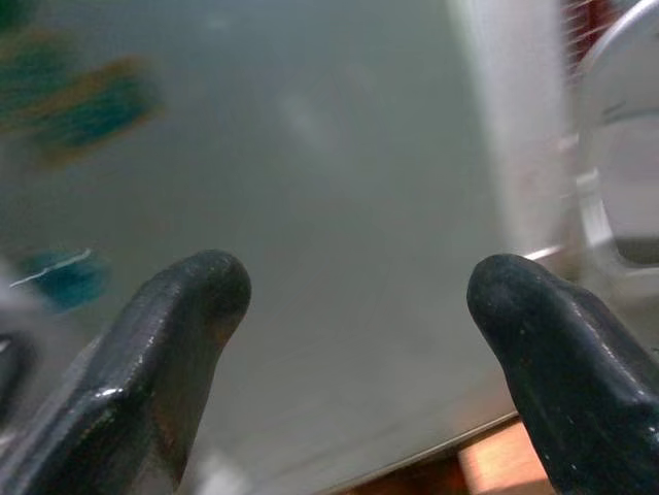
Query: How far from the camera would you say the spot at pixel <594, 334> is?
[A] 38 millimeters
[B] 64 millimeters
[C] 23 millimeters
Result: [B]
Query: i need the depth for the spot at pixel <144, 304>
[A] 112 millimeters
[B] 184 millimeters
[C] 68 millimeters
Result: [C]
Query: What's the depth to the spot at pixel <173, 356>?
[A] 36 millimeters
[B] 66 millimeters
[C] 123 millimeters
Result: [B]
